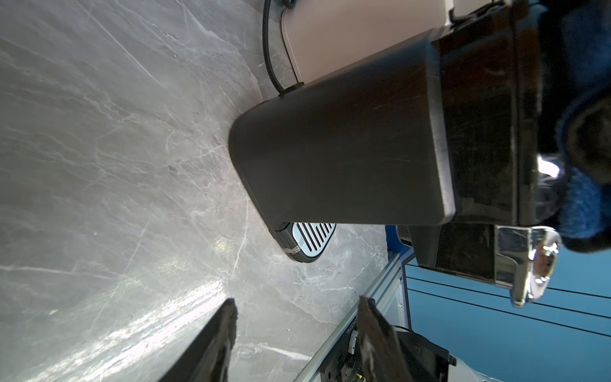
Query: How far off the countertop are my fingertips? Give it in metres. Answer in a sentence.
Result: I'd estimate 0.142m.
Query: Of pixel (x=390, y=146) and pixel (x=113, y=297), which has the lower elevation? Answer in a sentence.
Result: Pixel (x=113, y=297) is lower.
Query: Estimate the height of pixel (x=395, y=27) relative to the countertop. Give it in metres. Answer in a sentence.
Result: It's 0.139m up.
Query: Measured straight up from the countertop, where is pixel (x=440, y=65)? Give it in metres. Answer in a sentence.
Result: Its height is 0.190m.
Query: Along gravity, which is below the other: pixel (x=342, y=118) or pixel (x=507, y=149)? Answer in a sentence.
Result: It's pixel (x=342, y=118).
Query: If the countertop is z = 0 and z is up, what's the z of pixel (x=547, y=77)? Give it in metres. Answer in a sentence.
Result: It's 0.228m up.
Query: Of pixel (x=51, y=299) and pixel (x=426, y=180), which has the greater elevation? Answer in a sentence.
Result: Pixel (x=426, y=180) is higher.
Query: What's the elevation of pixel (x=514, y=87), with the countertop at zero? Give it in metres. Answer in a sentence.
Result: It's 0.218m up.
